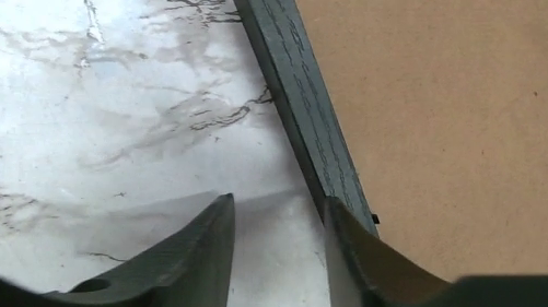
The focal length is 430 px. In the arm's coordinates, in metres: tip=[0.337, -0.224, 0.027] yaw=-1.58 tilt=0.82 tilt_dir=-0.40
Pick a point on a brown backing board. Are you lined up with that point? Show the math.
Brown backing board: pixel (486, 81)
Spot straight below the gripper: (268, 198)
Gap right in the image ≈ 0.091 m
Gap up in the image ≈ 0.044 m
Image right, in the arm's axes = (cos(yaw), sin(yaw)) = (cos(-1.58), sin(-1.58)) = (-0.009, -1.000)
Image up, in the arm's axes = (-sin(yaw), cos(yaw)) = (1.000, -0.009)
Move = gap right × image right + gap up × image up = 0.091 × (-0.009, -1.000) + 0.044 × (1.000, -0.009) = (0.043, -0.091) m
New position = tip + move = (0.337, -0.224) + (0.043, -0.091) = (0.380, -0.315) m
Distance to move = √(0.043² + (-0.091)²) = 0.101 m
Lined up (within 0.02 m)? 0.101 ≥ 0.02, so no
